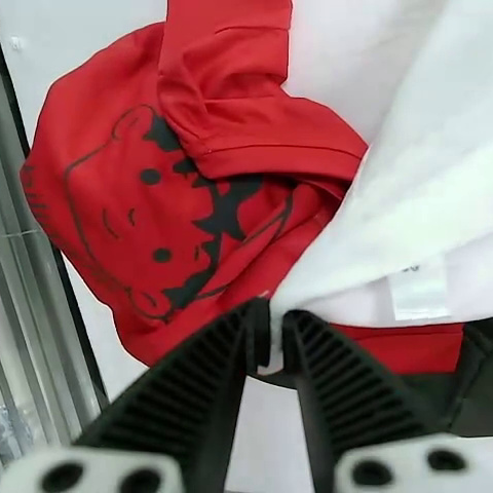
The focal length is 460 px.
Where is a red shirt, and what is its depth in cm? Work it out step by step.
Location: (163, 206)
Opposite edges: (65, 254), (292, 98)
Span in pixels = √((292 - 65)² + (254 - 98)²) = 275 px
True span ≈ 16.3 cm
Distance = focal length · true span / span in pixels = 460 · 16.3 / 275 = 27.3 cm
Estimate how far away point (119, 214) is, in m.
0.252
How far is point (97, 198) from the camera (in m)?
0.253
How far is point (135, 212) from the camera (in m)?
0.252
